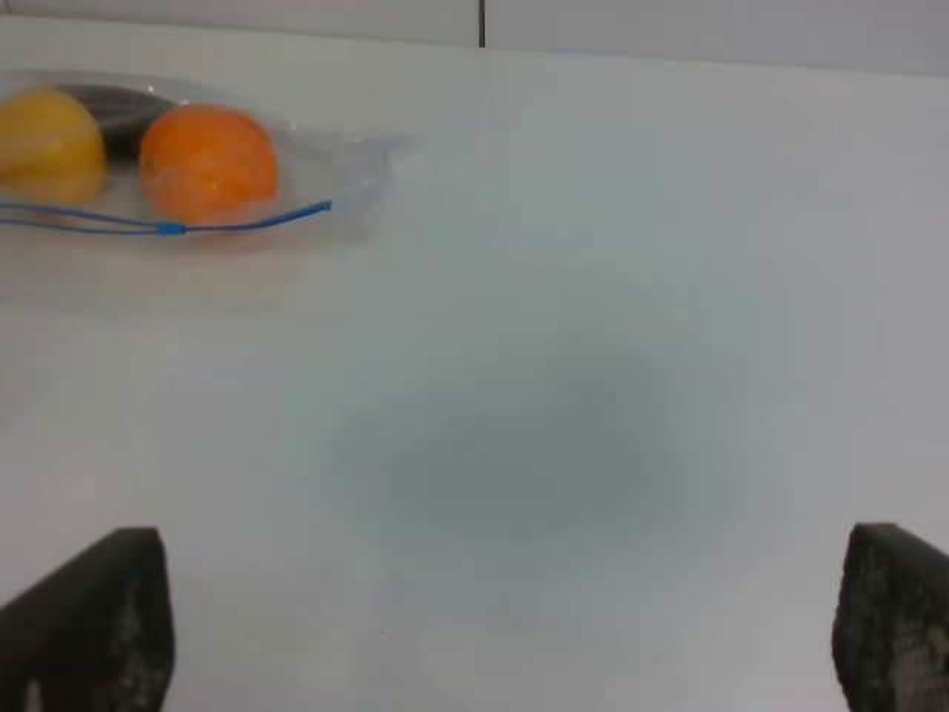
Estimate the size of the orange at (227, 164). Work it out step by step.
Actual size ≈ 7.6 cm
Edge pixels: (140, 164), (278, 164)
Apparent size = 278 − 140 = 138 px
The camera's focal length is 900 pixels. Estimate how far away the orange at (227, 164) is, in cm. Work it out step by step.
Depth = focal length × actual size / apparent size = 900 × 7.6 / 138 = 49.6 cm
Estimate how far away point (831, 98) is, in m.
0.658
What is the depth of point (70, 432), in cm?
45.9
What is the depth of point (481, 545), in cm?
42.1
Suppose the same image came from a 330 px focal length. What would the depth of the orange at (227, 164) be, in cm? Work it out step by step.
Depth = focal length × actual size / apparent size = 330 × 7.6 / 138 = 18.2 cm
